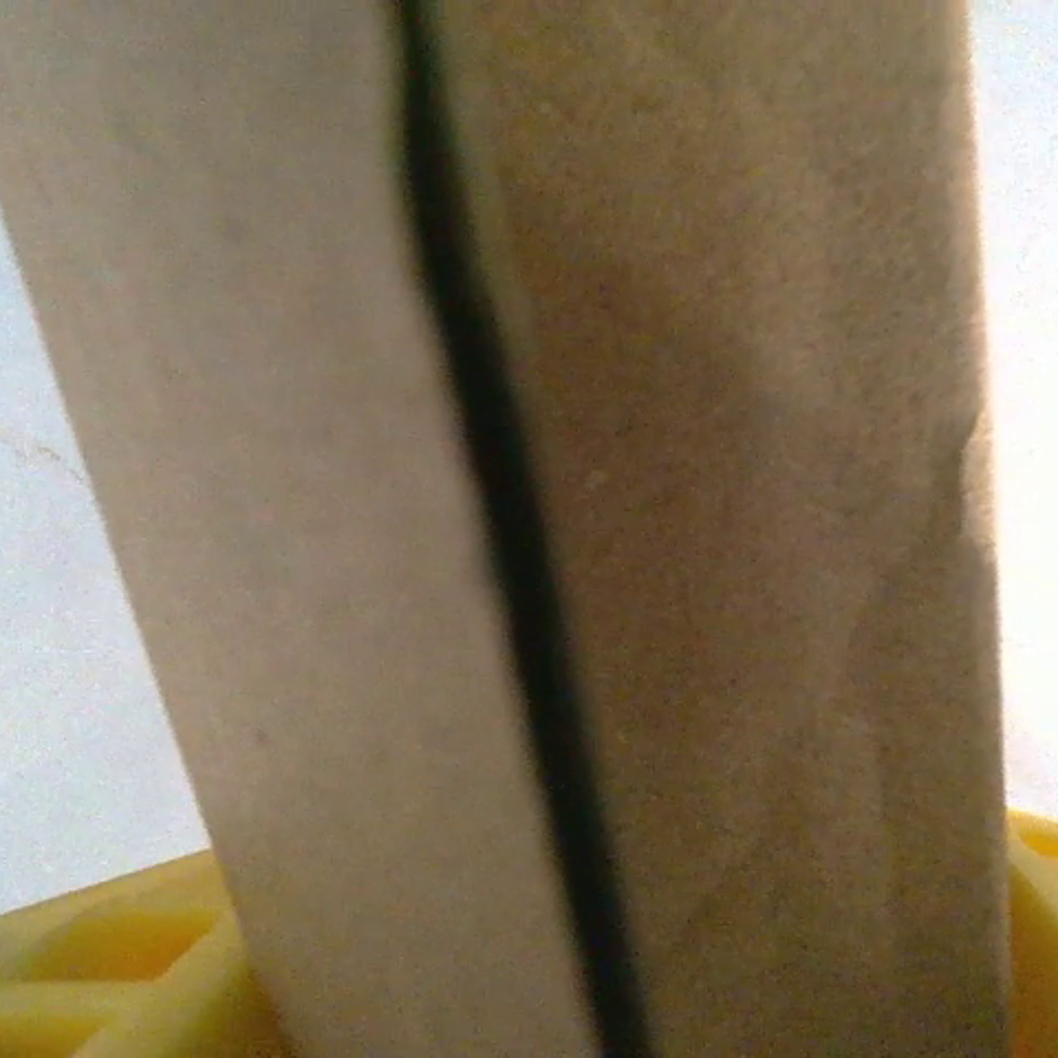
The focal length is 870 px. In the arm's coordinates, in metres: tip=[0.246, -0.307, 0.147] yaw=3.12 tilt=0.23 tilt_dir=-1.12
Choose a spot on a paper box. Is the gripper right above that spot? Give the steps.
Paper box: pixel (717, 552)
Spot straight below the gripper: (719, 545)
Error right in the image ≈ 0.007 m
Error up in the image ≈ 0.044 m
Image right, in the arm's axes = (cos(yaw), sin(yaw)) = (cos(3.12), sin(3.12)) = (-1.000, 0.022)
Image up, in the arm's axes = (-sin(yaw), cos(yaw)) = (-0.022, -1.000)
Move = error right × image right + error up × image up = 0.007 × (-1.000, 0.022) + 0.044 × (-0.022, -1.000) = (-0.008, -0.044) m
Goal = tip + move = (0.246, -0.307) + (-0.008, -0.044) = (0.238, -0.351) m
Distance to move = √((-0.008)² + (-0.044)²) = 0.045 m
Lined up (within 0.02 m)? 0.045 ≥ 0.02, so no
